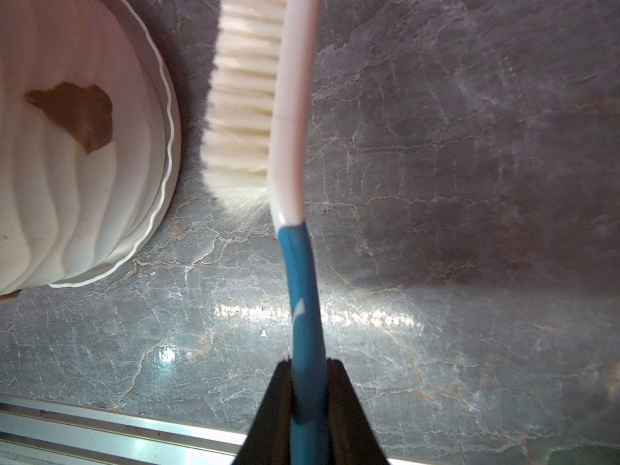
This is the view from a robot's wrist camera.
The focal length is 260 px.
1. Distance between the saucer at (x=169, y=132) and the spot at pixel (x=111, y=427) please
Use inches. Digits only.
9.7
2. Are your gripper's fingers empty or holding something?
They are holding something by its blue handle.
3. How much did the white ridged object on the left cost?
I can't tell its price from the photo.
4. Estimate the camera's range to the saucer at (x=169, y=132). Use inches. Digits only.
7.2
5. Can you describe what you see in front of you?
I see a brush with pale bristles and a blue and white handle in front of a grey, marble-patterned surface. At the left is part of a white, ridged, pot-like object with a wavy-edged saucer and a brown patch on its side. Light-coloured metal-looking strips run along the bottom edge.
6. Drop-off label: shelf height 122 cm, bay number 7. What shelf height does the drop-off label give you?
The label gives a shelf height of 122 cm.
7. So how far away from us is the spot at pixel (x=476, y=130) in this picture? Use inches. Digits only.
6.1
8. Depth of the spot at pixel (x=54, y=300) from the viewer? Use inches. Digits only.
9.2
